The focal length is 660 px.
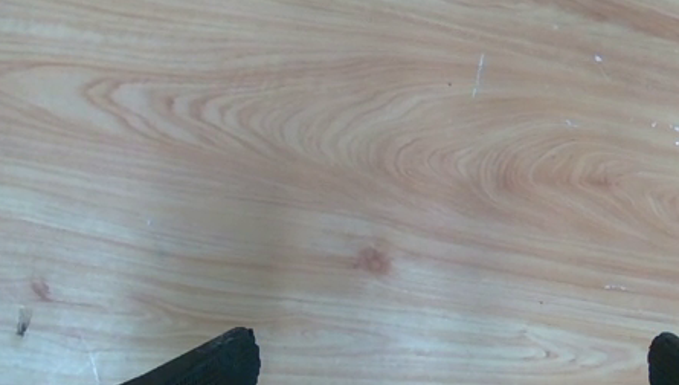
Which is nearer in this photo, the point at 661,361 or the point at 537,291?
the point at 661,361

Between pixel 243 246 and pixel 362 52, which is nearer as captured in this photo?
pixel 243 246

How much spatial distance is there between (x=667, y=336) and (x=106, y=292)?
21.7cm

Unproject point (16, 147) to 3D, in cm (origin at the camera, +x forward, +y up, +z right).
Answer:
(27.5, 1.6, -12.0)

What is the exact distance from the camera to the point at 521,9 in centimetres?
33.0

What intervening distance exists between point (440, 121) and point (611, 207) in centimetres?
10.3

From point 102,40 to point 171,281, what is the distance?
0.326 feet

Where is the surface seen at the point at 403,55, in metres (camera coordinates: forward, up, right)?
(0.314, 0.063, 0.031)

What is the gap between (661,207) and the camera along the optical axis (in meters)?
0.34

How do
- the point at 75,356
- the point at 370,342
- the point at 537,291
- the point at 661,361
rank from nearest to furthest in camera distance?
the point at 661,361
the point at 75,356
the point at 370,342
the point at 537,291

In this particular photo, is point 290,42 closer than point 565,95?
Yes

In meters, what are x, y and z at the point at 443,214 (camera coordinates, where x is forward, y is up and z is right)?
(0.308, -0.010, 0.049)

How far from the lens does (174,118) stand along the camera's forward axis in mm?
289

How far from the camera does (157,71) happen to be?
0.29m

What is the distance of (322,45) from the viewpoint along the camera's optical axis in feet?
1.00

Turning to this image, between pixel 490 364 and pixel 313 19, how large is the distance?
7.01 inches

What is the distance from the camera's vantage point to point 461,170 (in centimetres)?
31.3

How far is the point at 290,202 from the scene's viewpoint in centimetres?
29.4

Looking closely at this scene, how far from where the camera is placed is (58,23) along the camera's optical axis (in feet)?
0.93

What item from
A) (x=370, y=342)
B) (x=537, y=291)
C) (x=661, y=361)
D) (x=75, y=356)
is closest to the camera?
(x=661, y=361)

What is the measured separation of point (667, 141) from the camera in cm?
34.1

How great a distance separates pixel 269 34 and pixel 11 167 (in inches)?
4.48

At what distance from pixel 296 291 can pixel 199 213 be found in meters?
0.05
